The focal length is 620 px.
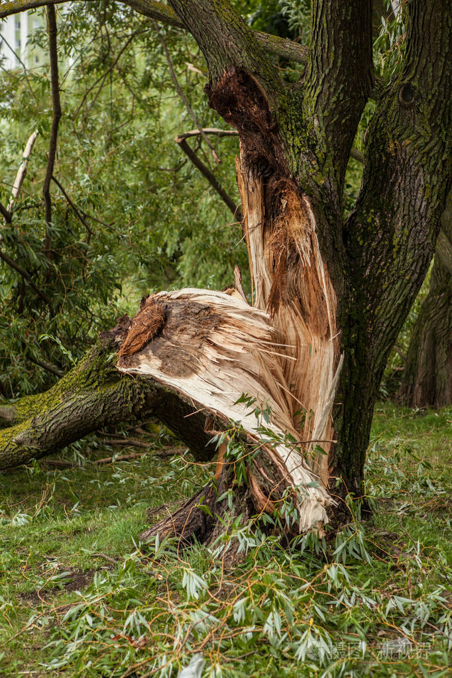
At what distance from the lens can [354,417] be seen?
351cm

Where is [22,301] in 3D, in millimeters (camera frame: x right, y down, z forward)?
(-1954, -363, 6004)

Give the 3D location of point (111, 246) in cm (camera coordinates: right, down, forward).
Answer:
(-120, -97, 653)

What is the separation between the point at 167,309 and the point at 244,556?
1.47 m

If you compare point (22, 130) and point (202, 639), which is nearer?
point (202, 639)

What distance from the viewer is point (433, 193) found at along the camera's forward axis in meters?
3.45

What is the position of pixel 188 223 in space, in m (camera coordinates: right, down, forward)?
(-0.54, -1.67, 9.06)

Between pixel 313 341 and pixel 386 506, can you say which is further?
pixel 386 506

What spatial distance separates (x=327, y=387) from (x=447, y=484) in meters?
2.10

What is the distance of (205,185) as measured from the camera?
9.52m

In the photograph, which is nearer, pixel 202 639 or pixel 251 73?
pixel 202 639

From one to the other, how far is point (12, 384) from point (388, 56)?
4.36m

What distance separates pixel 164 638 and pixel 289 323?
1787 millimetres

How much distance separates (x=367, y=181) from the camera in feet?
11.8

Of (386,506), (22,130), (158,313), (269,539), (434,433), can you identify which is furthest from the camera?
(22,130)

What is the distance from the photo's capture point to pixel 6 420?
4.97 metres

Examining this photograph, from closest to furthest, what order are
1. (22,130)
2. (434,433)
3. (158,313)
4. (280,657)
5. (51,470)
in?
(280,657)
(158,313)
(51,470)
(434,433)
(22,130)

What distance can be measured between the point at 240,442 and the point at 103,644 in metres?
1.14

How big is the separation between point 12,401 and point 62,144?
4188 millimetres

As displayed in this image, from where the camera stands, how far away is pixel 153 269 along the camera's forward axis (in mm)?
12477

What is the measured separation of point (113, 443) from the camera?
20.3 feet

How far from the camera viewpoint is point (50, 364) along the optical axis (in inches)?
241

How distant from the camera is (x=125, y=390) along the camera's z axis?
4.29m
